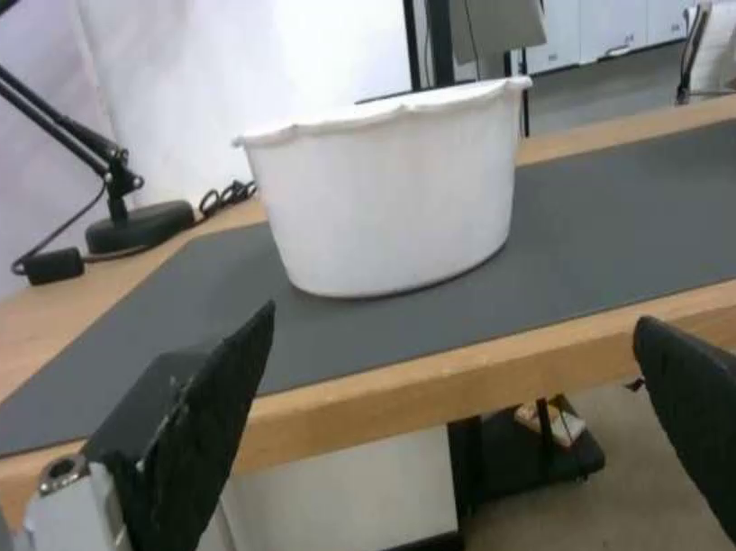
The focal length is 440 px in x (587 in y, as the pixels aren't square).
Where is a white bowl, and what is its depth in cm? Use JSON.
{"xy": [387, 192], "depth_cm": 27.6}
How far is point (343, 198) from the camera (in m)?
0.28
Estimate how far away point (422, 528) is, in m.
1.13
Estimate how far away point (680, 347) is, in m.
0.10
